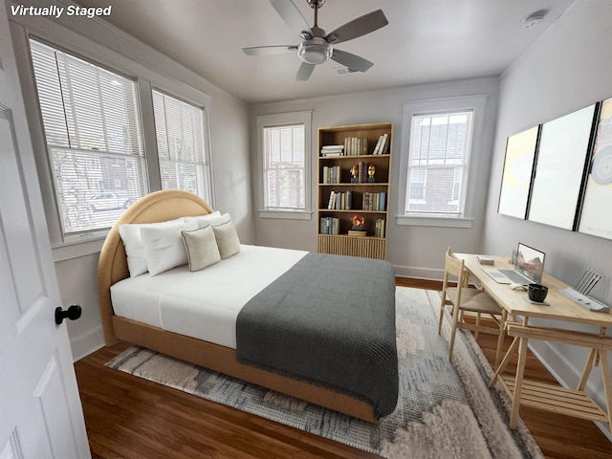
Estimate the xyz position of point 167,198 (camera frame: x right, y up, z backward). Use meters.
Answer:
(-1.43, 0.32, -2.57)

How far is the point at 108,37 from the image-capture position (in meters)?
2.06

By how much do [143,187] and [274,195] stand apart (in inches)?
80.8

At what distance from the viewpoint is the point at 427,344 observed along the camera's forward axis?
2.13 m

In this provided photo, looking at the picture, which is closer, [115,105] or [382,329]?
[382,329]

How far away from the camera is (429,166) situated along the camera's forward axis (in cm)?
342

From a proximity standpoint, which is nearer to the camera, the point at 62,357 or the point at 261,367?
the point at 62,357

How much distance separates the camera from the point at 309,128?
3809 mm

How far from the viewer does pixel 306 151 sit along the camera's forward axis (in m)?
3.88

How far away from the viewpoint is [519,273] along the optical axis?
185 centimetres

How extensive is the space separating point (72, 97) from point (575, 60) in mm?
3700

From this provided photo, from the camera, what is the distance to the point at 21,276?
709 mm

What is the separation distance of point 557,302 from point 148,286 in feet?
8.89

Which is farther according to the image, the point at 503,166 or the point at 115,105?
the point at 503,166

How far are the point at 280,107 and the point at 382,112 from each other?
1.54 metres

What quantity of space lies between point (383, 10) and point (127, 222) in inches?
106

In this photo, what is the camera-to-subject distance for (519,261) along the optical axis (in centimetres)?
188

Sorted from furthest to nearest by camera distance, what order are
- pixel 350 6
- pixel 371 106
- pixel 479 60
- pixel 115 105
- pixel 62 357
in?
pixel 371 106 → pixel 479 60 → pixel 115 105 → pixel 350 6 → pixel 62 357

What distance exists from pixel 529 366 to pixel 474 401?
2.56ft

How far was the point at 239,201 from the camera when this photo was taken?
3971mm

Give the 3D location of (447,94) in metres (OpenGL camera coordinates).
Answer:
(1.81, 1.74, -3.19)

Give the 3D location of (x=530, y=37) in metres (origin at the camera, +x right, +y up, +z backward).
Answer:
(1.99, 1.70, -2.21)

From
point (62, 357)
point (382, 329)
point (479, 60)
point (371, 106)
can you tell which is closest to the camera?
point (62, 357)
